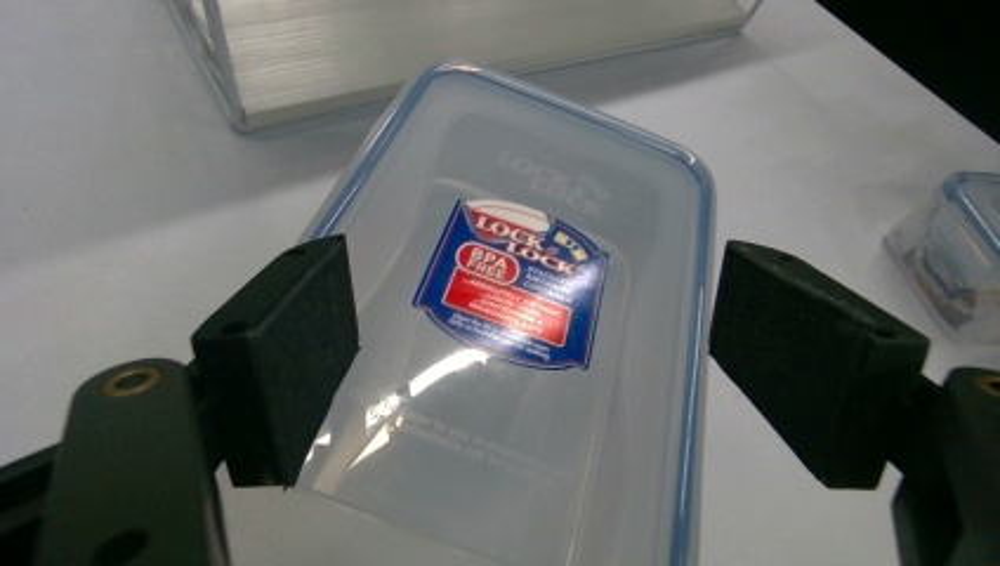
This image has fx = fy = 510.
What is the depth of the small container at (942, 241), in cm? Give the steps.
Physical size: about 8.0 cm
Edge pixels: (943, 182), (943, 326)
Apparent size = 326 - 182 = 144 px
Distance from the camera = focal length * physical size / apparent size = 510 * 8.0 / 144 = 28.3 cm
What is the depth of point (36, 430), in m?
0.162
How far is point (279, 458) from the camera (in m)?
0.076
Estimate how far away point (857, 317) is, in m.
0.075
